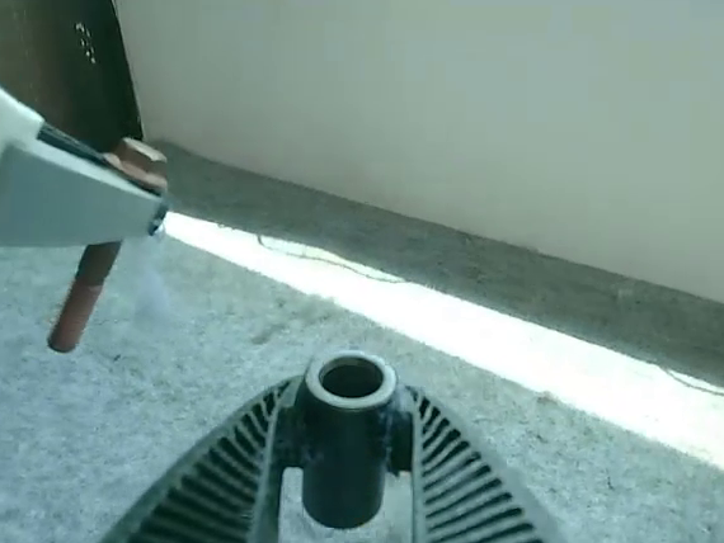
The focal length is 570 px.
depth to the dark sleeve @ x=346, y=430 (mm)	111
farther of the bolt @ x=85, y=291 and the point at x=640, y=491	point at x=640, y=491
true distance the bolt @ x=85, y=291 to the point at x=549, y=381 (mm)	272
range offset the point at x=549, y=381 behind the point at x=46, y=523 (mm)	77
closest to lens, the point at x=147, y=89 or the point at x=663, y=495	point at x=663, y=495
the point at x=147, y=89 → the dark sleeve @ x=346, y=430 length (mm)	717
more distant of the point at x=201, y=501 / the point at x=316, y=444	point at x=316, y=444
